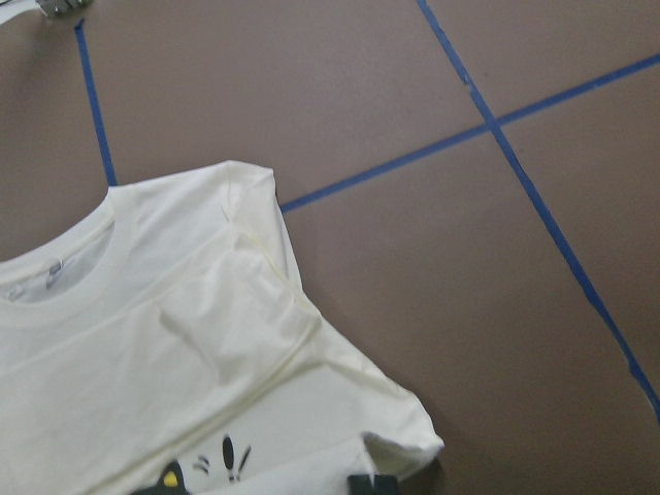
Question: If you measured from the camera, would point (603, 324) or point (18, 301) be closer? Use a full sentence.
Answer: Of point (18, 301) and point (603, 324), the one nearer the lens is point (603, 324).

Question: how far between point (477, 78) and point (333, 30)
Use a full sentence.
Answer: As the crow flies, point (477, 78) to point (333, 30) is 176 mm.

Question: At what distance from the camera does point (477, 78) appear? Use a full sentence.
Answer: The z-distance from the camera to point (477, 78) is 505 mm.

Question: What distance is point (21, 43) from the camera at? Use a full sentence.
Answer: The distance between the lens and point (21, 43) is 614 mm.

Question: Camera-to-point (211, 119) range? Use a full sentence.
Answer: Point (211, 119) is at a depth of 534 mm.

